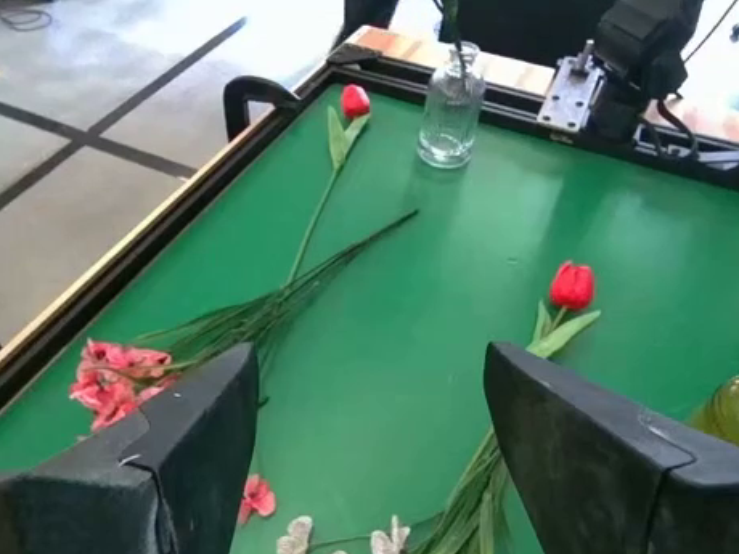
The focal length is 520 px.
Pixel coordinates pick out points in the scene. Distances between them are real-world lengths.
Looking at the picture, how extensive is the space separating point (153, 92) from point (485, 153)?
2.083 metres

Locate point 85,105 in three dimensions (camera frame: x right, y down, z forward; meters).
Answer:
(-1.245, -0.755, 2.169)

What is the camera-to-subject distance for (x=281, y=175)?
58.6 centimetres

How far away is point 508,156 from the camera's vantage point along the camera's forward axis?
24.94 inches

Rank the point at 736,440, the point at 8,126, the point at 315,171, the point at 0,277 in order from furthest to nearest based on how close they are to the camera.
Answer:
the point at 8,126 > the point at 0,277 > the point at 315,171 > the point at 736,440

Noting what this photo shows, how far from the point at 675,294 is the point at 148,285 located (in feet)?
1.613

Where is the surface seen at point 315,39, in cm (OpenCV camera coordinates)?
(-28.4, -123.3, 267.8)

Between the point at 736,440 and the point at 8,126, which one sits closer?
the point at 736,440

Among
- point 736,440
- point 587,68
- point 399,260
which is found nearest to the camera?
point 736,440

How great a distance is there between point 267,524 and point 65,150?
207.3cm

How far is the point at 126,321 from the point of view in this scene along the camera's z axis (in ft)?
1.452

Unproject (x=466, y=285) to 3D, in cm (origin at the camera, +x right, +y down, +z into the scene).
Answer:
(9.0, 0.8, 49.8)

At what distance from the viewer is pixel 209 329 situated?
435 millimetres

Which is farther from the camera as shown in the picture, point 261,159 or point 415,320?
point 261,159

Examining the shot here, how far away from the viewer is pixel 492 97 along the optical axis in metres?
0.705

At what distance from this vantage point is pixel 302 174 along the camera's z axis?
59.0 cm

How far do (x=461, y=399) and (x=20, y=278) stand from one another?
1.594m

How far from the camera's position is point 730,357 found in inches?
18.27

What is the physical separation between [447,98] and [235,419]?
1.698 feet

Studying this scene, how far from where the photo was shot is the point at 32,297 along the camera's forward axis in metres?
1.471

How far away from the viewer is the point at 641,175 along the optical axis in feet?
2.045

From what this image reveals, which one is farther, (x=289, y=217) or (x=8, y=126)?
(x=8, y=126)

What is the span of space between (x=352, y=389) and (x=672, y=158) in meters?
0.468
